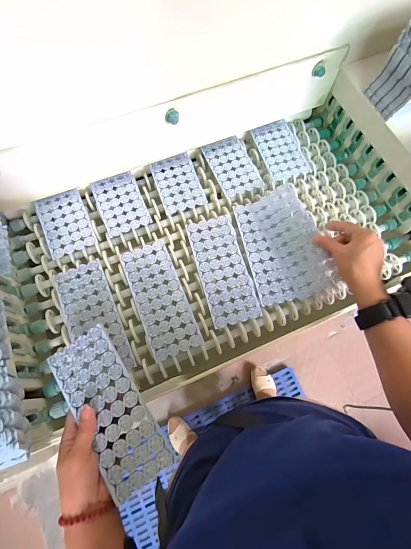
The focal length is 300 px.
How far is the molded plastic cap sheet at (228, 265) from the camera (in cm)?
53.0
